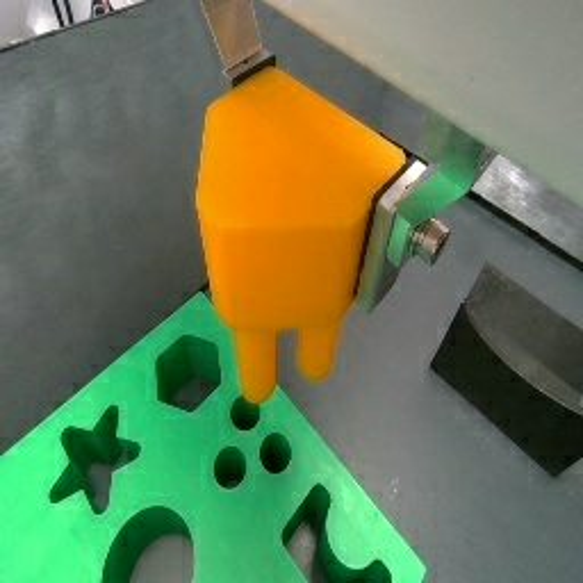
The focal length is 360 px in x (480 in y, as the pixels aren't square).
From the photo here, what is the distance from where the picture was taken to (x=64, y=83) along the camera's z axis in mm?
302

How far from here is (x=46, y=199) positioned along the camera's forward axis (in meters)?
0.294

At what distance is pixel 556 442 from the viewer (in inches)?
11.18

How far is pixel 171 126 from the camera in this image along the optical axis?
1.164 feet

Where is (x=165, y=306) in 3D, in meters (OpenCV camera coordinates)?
(-0.119, 0.009, 0.355)

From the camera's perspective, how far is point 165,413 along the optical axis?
257mm

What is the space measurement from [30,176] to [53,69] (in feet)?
0.236

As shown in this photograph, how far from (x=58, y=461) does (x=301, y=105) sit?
0.233m

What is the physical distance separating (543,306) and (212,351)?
320mm

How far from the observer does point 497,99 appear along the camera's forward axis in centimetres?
6.1

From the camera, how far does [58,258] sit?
298mm

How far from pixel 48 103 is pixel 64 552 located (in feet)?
0.848

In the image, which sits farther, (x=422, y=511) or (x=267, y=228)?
(x=422, y=511)

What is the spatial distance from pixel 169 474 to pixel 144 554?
0.194 feet

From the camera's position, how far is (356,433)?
311mm

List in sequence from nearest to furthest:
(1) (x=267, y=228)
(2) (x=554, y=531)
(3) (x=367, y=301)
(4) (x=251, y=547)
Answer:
1. (1) (x=267, y=228)
2. (3) (x=367, y=301)
3. (4) (x=251, y=547)
4. (2) (x=554, y=531)

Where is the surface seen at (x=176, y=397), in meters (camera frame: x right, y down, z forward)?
(-0.096, 0.069, 0.318)

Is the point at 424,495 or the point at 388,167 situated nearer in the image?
the point at 388,167

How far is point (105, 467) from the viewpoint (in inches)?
11.10

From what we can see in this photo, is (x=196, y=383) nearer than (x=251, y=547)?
No

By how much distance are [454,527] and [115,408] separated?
26.9 cm

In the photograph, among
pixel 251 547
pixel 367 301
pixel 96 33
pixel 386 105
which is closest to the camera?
pixel 367 301

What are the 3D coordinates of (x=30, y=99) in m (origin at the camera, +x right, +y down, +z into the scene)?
(-0.207, -0.119, 0.288)
